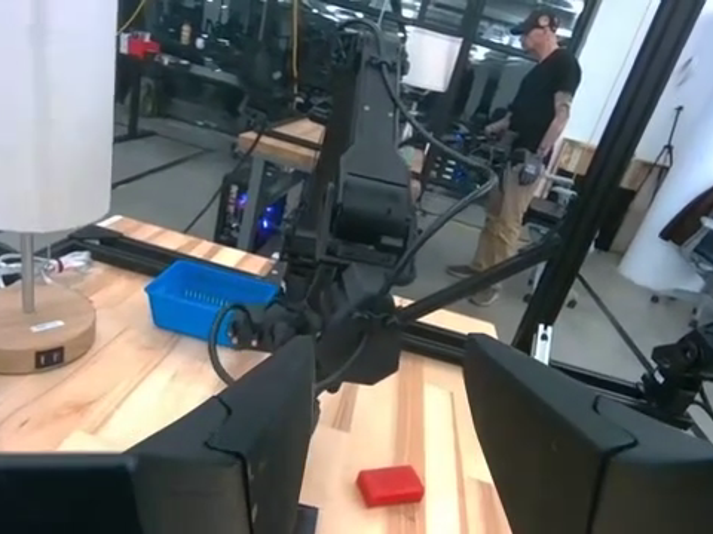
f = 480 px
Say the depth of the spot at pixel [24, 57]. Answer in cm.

I'd say 38.8 cm.

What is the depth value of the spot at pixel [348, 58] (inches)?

Its depth is about 19.3 in.

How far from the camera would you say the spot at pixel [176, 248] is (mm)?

Roughly 899 mm.

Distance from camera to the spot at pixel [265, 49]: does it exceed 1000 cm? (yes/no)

No.

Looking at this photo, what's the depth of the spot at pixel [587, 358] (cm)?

296.5 cm or so.

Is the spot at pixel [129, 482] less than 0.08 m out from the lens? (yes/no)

Yes.

